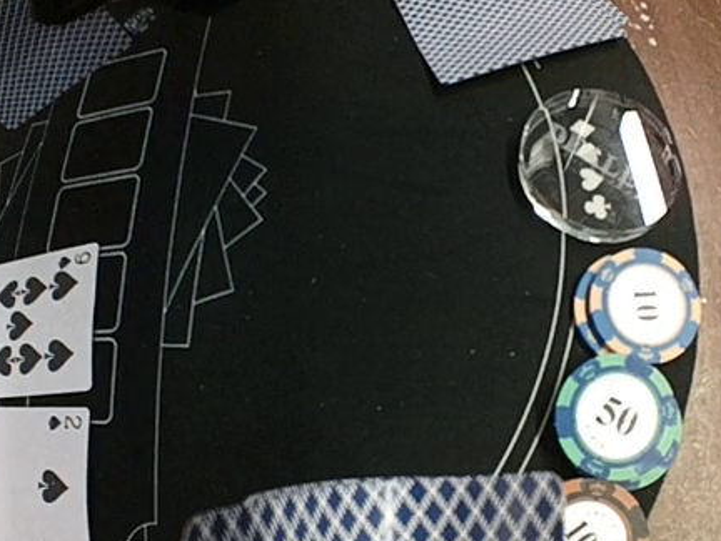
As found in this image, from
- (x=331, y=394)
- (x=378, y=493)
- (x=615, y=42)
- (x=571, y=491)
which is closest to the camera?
(x=378, y=493)

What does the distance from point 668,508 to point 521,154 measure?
133 mm

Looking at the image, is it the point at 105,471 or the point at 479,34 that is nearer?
the point at 105,471

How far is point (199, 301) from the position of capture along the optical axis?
0.662 ft

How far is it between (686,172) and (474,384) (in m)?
0.117

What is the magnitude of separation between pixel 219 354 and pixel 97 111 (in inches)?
5.60

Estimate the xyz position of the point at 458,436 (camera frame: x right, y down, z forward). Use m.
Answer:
(0.031, 0.052, 0.170)

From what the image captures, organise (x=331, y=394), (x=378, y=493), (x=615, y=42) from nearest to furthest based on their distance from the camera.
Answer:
(x=378, y=493) → (x=331, y=394) → (x=615, y=42)

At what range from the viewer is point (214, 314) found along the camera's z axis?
0.199 meters

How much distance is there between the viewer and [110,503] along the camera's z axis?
18.2cm

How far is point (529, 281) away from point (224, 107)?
0.145 meters

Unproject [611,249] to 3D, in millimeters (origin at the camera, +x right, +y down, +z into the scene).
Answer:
(87, -8, 181)

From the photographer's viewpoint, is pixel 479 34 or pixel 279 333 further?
pixel 479 34

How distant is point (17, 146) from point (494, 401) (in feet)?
0.845

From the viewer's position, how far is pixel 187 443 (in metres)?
0.185

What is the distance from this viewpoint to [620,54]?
208 mm

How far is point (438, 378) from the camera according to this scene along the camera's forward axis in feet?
0.584

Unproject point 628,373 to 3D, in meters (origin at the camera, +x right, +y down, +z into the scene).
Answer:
(0.083, 0.031, 0.158)

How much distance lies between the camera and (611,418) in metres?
0.154

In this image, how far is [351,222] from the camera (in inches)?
7.93

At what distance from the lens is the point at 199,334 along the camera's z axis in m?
0.197

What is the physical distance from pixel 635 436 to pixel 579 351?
1.34 inches

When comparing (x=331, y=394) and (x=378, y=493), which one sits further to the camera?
(x=331, y=394)
